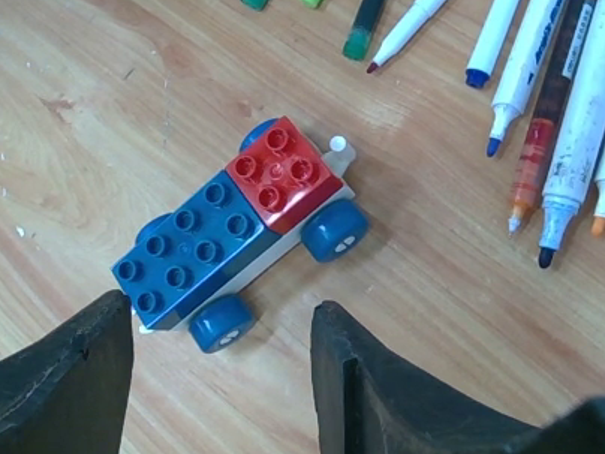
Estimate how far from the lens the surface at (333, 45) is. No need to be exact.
I'd say 12 inches.

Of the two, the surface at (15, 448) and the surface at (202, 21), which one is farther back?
The surface at (202, 21).

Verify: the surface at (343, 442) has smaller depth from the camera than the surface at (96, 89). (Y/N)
Y

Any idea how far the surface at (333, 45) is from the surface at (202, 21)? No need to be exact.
approx 3 inches

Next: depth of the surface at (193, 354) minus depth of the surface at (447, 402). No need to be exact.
8 inches more distance.

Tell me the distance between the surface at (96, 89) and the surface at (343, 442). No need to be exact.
Looks like 11 inches.

